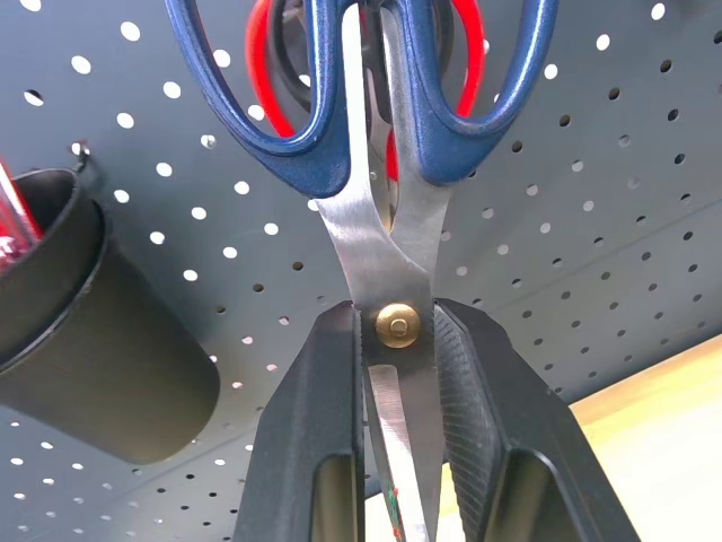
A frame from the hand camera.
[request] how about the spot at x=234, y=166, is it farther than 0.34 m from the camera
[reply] no
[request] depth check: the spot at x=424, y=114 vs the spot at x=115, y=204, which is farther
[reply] spot at x=115, y=204
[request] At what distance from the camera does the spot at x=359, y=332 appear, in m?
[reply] 0.090
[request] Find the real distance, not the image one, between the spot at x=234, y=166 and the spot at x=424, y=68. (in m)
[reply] 0.129
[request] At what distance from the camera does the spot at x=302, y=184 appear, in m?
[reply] 0.089
